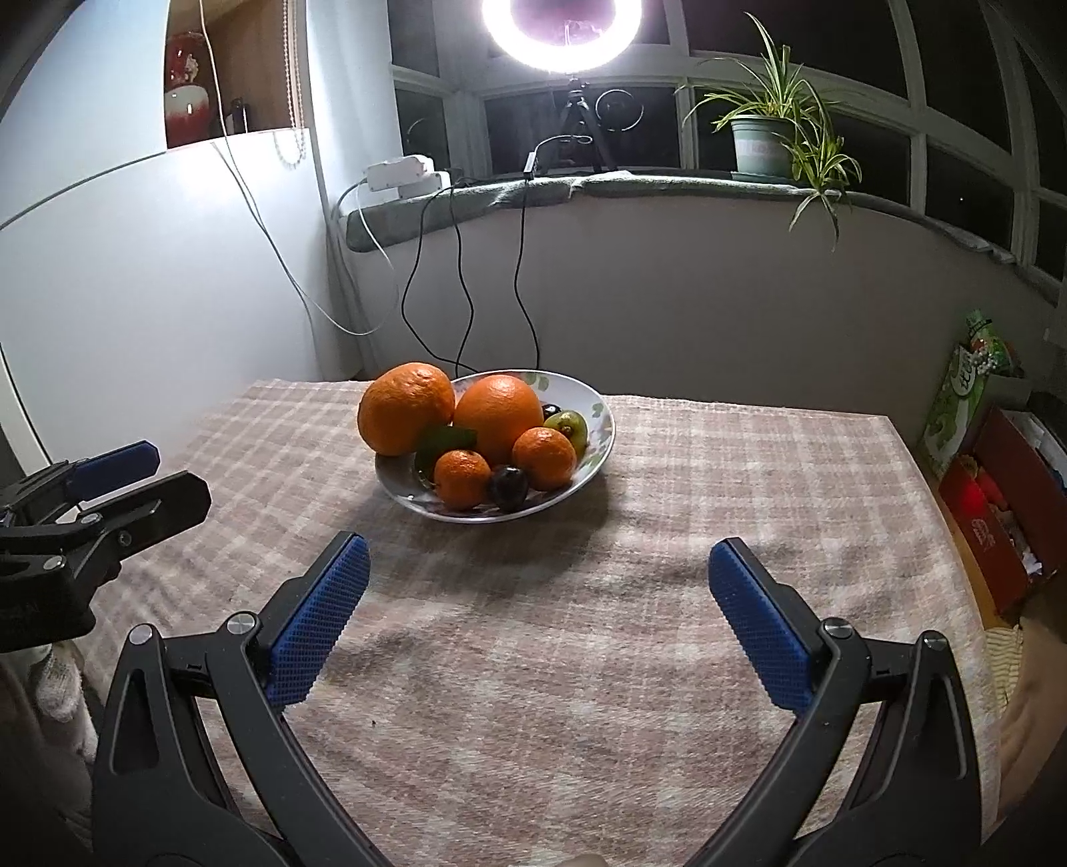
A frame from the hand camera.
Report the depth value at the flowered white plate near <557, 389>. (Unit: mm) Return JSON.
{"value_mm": 349}
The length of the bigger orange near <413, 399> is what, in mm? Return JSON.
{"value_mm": 72}
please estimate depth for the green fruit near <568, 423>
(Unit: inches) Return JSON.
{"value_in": 10.9}
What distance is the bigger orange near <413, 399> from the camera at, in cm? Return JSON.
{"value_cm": 25.6}
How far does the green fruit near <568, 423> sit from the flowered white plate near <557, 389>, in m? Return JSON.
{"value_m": 0.077}
